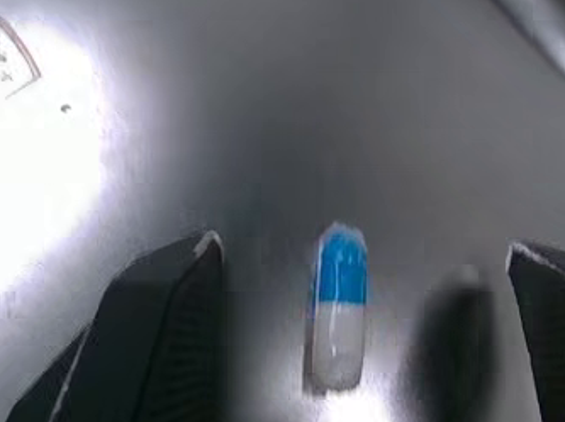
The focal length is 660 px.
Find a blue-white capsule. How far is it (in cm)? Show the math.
Pixel: (340, 282)
Edges: (335, 391), (342, 225)
Size in pixels = √((342 - 335)² + (391 - 225)²) = 166 px
Physical size ≈ 2.8 cm
Depth = focal length · physical size / size in pixels = 660 · 2.8 / 166 = 11.1 cm
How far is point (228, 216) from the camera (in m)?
0.112
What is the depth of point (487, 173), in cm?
12.3
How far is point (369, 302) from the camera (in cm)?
11.2
